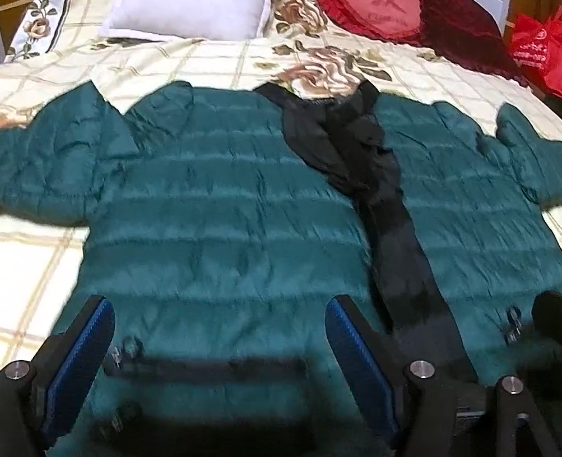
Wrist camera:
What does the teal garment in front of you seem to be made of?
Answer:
It seems to be made of quilted, padded synthetic fabric, such as nylon or polyester.
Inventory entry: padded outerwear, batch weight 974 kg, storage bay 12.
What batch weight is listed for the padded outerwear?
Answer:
The listed batch weight is 974 kg.
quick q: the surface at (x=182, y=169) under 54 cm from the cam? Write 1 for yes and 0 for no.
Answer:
1
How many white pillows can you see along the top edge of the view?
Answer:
I can see one white pillow along the top edge.
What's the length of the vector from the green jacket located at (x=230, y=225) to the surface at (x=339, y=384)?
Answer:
Approximately 13.3 cm
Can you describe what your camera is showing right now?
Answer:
A quilted teal jacket with black trim is spread out on a cream patterned bedcover, with a white pillow and some red items behind it and dark blue gripper parts in the foreground.
